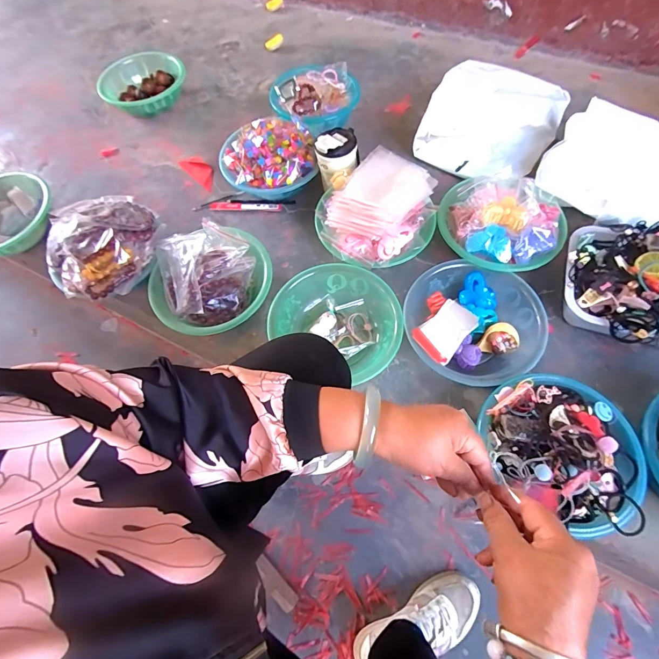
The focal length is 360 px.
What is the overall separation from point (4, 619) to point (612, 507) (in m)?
0.642

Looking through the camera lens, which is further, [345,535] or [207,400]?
[345,535]

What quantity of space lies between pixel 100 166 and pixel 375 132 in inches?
30.56

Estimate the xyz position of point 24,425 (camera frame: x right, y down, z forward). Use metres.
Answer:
(-0.169, 0.053, 0.199)

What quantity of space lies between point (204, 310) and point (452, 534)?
26.10 inches

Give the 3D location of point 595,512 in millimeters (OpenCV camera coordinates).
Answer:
(371, 255, 498)

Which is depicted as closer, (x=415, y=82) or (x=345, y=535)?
(x=345, y=535)

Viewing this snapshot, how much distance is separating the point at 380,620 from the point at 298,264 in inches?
28.14

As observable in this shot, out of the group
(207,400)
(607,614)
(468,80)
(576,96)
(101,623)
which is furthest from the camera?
(576,96)

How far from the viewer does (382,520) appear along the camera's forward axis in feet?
2.409

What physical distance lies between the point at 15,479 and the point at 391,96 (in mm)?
1141

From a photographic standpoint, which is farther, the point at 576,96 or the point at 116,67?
the point at 116,67

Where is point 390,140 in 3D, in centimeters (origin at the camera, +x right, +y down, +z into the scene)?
(16.5, -50.7, 96.1)

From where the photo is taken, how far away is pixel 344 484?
29.99 inches

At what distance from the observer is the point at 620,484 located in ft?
1.662

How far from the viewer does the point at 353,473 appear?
767 mm

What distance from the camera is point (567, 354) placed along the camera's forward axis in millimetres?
675

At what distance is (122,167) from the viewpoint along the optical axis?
0.983 m

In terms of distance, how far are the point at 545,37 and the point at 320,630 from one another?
5.132ft

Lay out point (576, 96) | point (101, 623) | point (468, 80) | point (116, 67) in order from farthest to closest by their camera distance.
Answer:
point (116, 67), point (576, 96), point (468, 80), point (101, 623)

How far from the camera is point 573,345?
0.677m

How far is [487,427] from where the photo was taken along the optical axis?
21.54 inches

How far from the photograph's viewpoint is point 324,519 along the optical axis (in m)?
0.740
